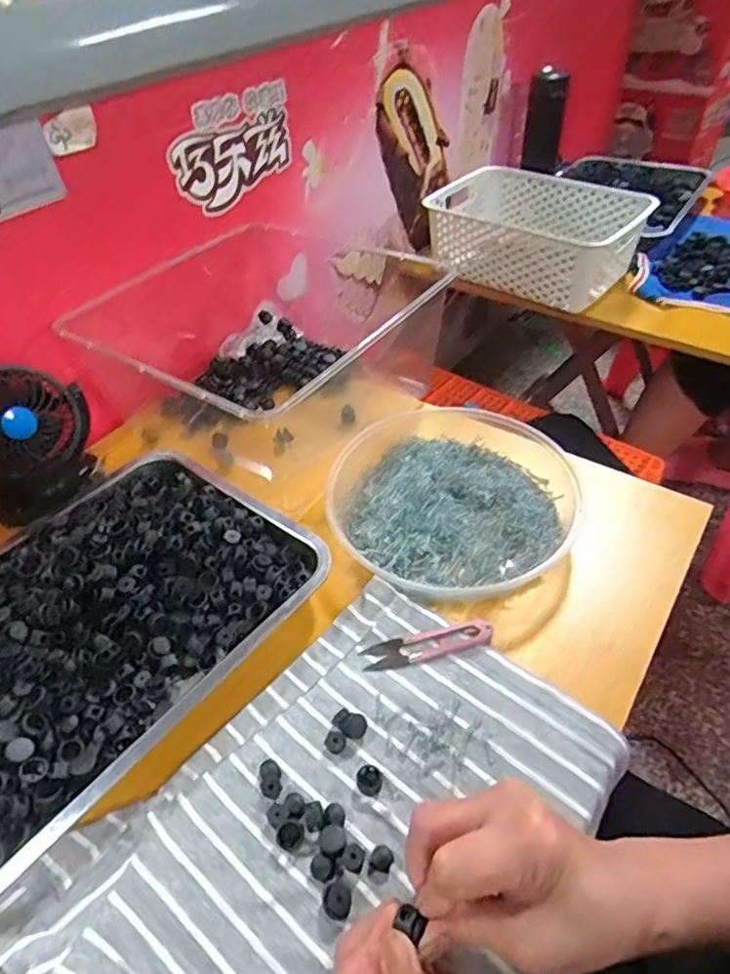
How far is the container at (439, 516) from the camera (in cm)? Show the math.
Edge pixels: (326, 503), (581, 503)
Physical size ≈ 23.8 cm
Size in the image = 581 − 326 = 255 px
Focal length ≈ 600 px
Distance = focal length × physical size ÷ size in the image = 600 × 23.8 ÷ 255 = 56.0 cm
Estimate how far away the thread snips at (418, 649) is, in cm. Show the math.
Edge pixels: (360, 656), (492, 626)
Physical size ≈ 10.4 cm
Size in the image = √((492 − 360)² + (656 − 626)²) = 135 px
Distance = focal length × physical size ÷ size in the image = 600 × 10.4 ÷ 135 = 46.2 cm
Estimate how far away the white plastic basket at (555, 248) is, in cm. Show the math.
Edge pixels: (422, 200), (638, 244)
Physical size ≈ 35.7 cm
Size in the image = √((638 − 422)² + (244 − 200)²) = 220 px
Distance = focal length × physical size ÷ size in the image = 600 × 35.7 ÷ 220 = 97.4 cm
